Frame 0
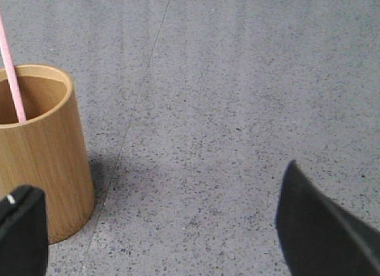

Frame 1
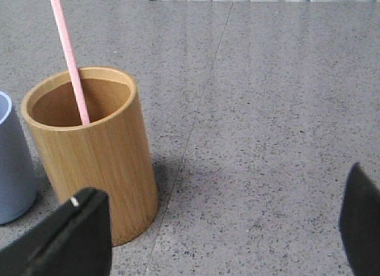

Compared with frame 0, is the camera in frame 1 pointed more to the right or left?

left

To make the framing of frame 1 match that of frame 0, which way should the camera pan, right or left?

right

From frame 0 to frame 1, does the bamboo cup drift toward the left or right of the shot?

right

